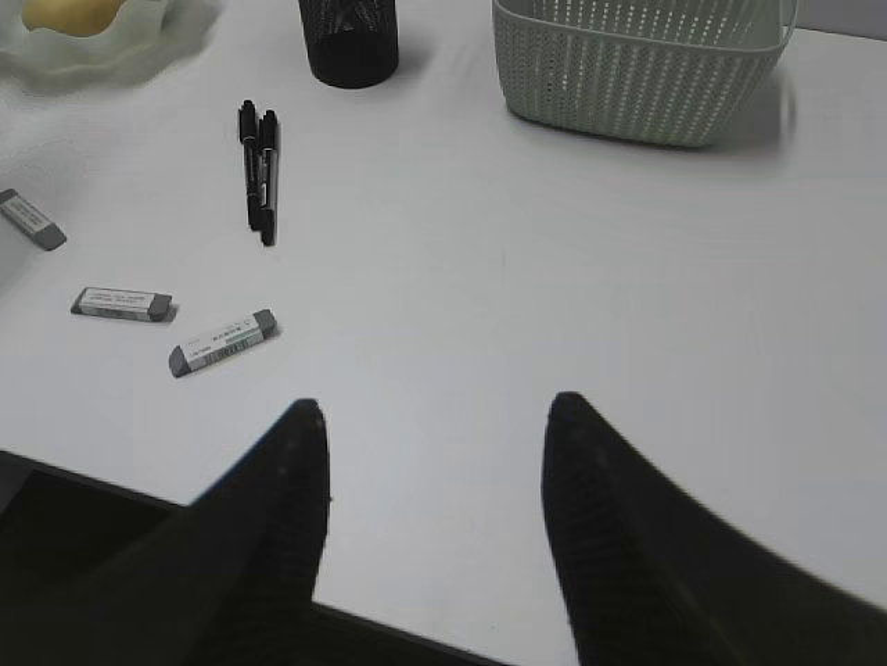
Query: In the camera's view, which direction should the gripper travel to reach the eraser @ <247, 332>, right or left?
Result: left
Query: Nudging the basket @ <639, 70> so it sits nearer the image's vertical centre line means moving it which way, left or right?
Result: left
